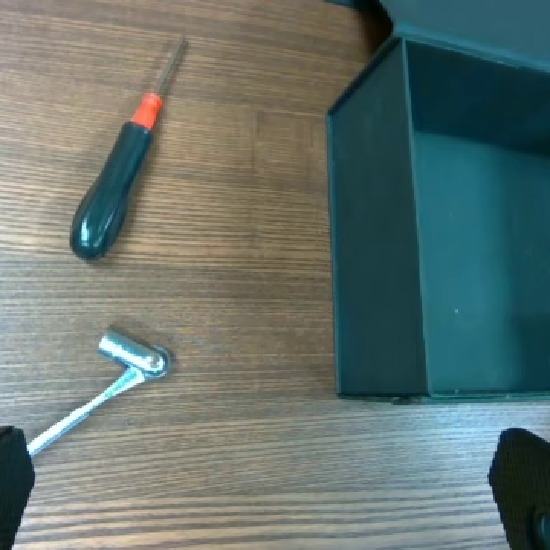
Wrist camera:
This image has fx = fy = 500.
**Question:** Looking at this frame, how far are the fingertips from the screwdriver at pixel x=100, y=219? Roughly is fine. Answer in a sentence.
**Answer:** The screwdriver at pixel x=100, y=219 lies roughly 18 centimetres from the fingertips.

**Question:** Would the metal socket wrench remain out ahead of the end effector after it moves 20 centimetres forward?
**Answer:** No

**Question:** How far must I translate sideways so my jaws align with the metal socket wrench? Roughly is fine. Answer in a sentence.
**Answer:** The horizontal offset in the image from the tool tip to the metal socket wrench is 6 centimetres to the left.

